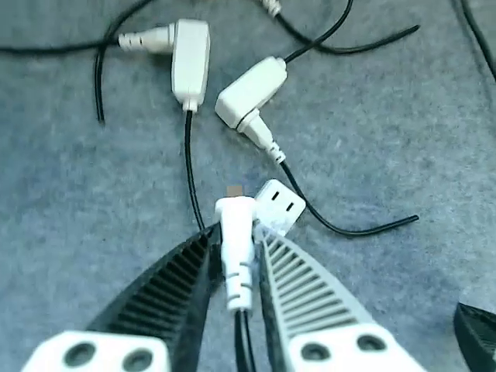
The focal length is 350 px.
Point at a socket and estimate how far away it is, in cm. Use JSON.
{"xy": [280, 205], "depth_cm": 22.3}
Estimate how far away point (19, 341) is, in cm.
21.2
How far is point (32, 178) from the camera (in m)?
0.223
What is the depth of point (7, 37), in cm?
23.3
